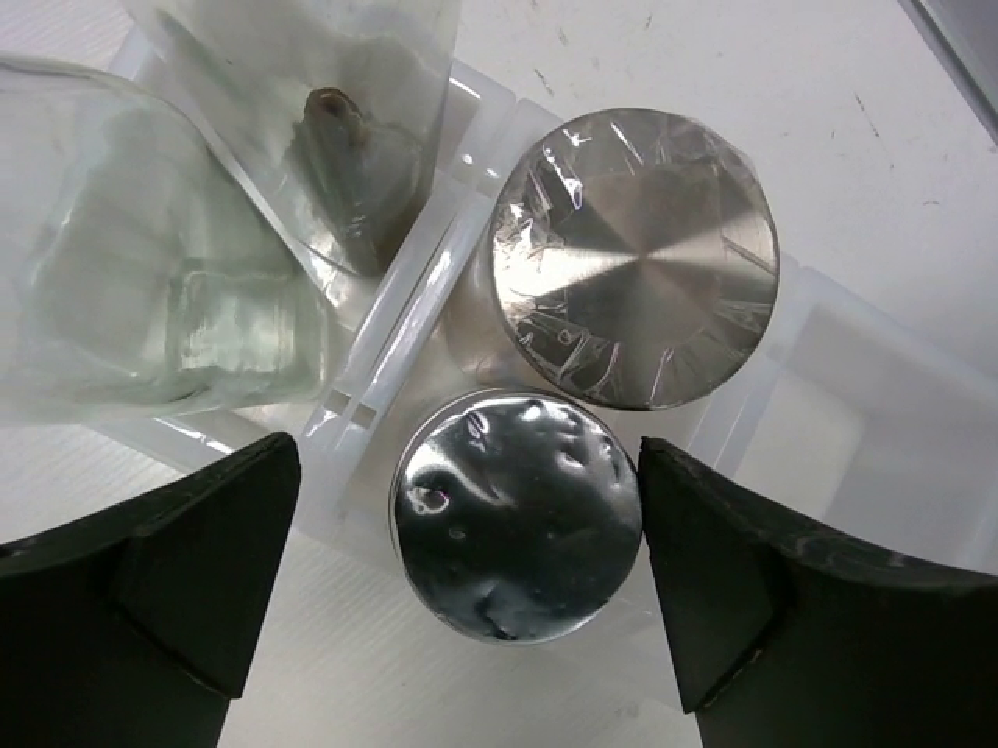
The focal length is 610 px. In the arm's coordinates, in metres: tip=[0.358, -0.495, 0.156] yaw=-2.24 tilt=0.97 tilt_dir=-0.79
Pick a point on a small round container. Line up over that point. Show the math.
Small round container: pixel (518, 505)
Where the gripper would land: (465, 448)
Gap right in the picture ≈ 0.009 m
Gap up in the picture ≈ -0.012 m
Picture right, in the arm's axes = (cos(yaw), sin(yaw)) = (cos(-2.24), sin(-2.24)) = (-0.620, -0.784)
Picture up, in the arm's axes = (-sin(yaw), cos(yaw)) = (0.784, -0.620)
Move = gap right × picture right + gap up × picture up = 0.009 × (-0.620, -0.784) + (-0.012) × (0.784, -0.620) = (-0.015, 0.000) m
Target = tip + move = (0.358, -0.495) + (-0.015, 0.000) = (0.343, -0.495) m
Distance to move = √((-0.015)² + 0.000²) = 0.015 m
Lined up already (within 0.02 m)? 0.015 < 0.02, so yes
